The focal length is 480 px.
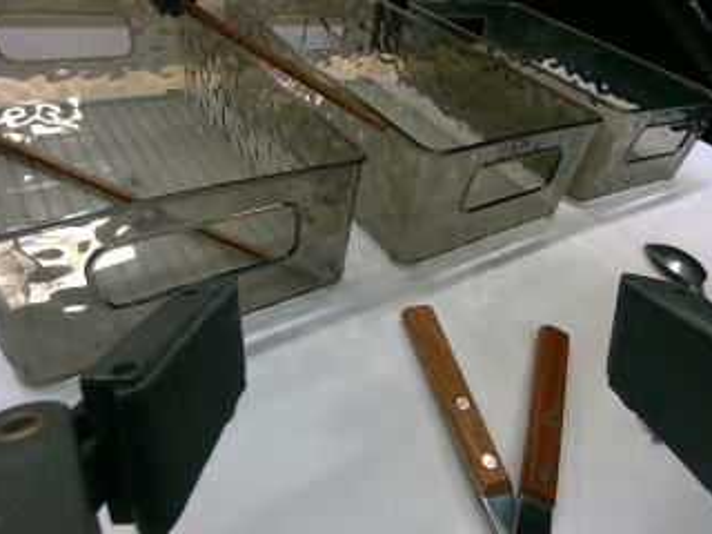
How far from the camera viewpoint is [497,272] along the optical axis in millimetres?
291

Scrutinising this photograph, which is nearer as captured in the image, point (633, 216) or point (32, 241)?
point (32, 241)

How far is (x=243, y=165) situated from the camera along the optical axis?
1.118 feet

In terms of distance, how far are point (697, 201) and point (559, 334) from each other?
268 millimetres

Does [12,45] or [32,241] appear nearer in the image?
[32,241]

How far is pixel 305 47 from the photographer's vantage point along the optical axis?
46.0 cm

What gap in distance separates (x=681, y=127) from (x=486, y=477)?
13.58 inches

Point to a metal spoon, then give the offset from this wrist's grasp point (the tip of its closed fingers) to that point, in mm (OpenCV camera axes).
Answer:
[679,265], offset (206, -8, 205)

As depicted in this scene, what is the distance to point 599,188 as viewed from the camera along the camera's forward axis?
0.365m

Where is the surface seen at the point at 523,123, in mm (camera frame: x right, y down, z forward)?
(128, -109, 357)

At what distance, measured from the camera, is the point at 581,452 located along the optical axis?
0.205 m

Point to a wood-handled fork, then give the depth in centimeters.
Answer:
[457, 401], 20.3 centimeters

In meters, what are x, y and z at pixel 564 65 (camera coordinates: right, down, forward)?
(0.224, -0.216, 0.502)

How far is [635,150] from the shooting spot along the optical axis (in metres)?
0.360

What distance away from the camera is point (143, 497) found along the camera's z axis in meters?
0.066

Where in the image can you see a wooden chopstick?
(285, 70)

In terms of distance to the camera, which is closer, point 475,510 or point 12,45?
point 475,510

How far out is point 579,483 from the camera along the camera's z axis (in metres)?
0.194

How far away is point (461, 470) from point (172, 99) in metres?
0.360

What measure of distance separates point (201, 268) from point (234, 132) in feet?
0.405
